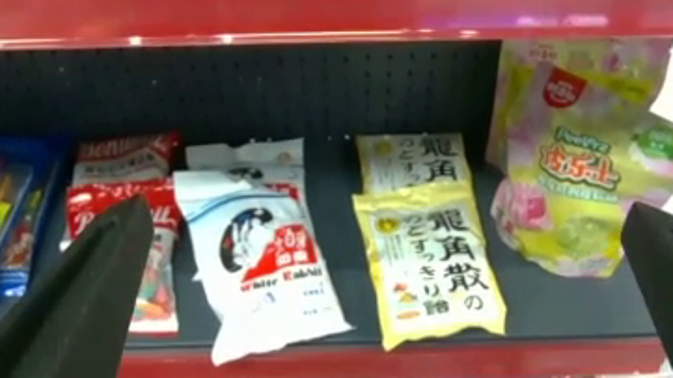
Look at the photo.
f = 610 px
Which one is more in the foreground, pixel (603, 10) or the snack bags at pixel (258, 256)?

pixel (603, 10)

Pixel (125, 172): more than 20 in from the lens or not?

Yep

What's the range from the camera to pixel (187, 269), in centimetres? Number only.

61.8

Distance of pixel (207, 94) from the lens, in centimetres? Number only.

69.2

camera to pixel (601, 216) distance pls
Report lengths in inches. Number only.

22.1

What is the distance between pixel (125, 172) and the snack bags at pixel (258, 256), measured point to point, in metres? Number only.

0.201

